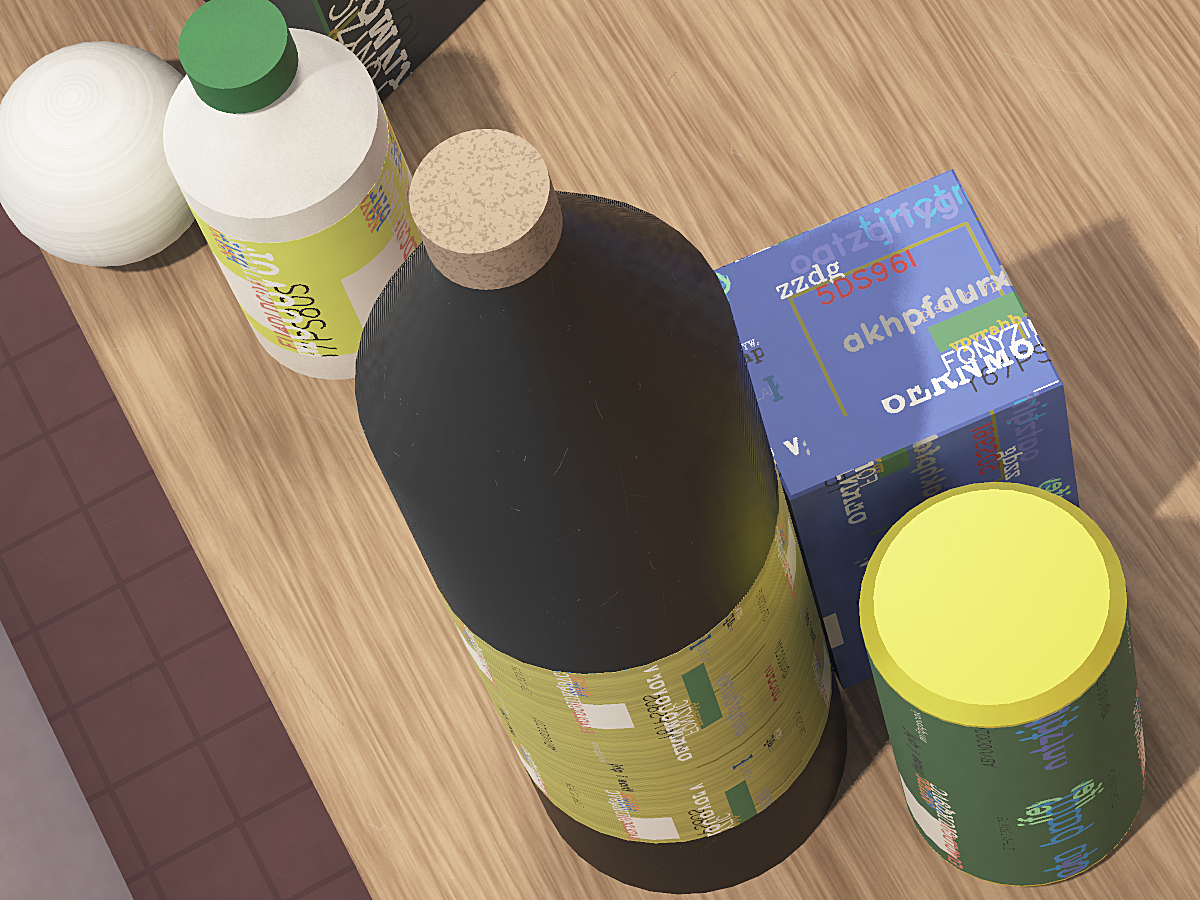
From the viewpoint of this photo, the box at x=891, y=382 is 40 inches away.
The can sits 39 inches from the camera.
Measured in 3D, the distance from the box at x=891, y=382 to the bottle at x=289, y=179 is 7 inches.
